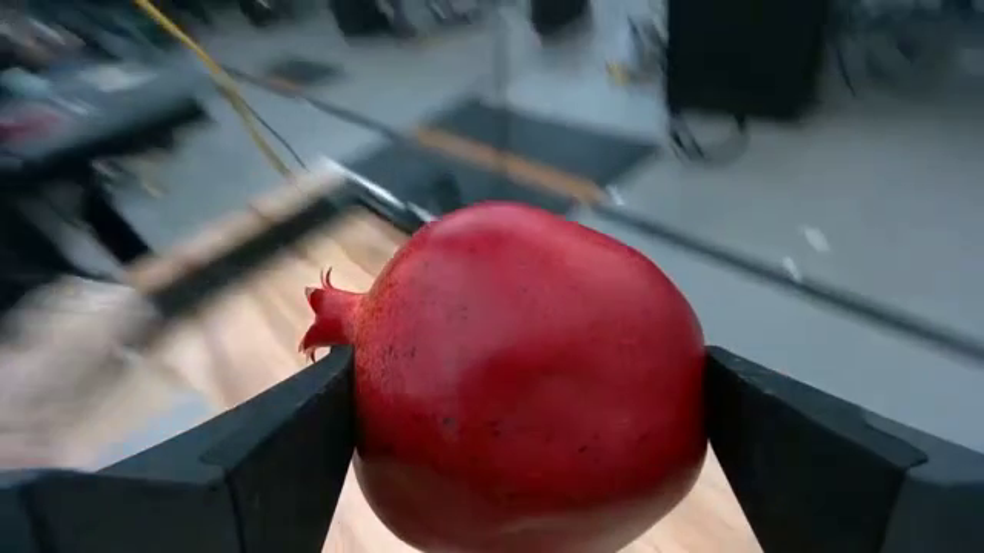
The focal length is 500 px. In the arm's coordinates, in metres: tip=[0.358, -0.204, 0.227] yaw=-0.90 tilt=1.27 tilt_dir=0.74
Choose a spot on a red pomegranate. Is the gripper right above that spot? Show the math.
Red pomegranate: at (523, 377)
Where the gripper would land: (538, 365)
Gap right in the picture ~ -0.001 m
Gap up in the picture ~ -0.020 m
Picture right, in the arm's axes = (cos(yaw), sin(yaw)) = (cos(-0.90), sin(-0.90)) = (0.622, -0.783)
Picture up, in the arm's axes = (-sin(yaw), cos(yaw)) = (0.783, 0.622)
Move = gap right * picture right + gap up * picture up = -0.001 * (0.622, -0.783) + (-0.020) * (0.783, 0.622) = (-0.016, -0.012) m
New position = tip + move = (0.358, -0.204) + (-0.016, -0.012) = (0.342, -0.216) m
Length of the move = sqrt((-0.016)**2 + (-0.012)**2) = 0.02000 m
Lined up (within 0.02 m)? 0.02000 >= 0.02, so no
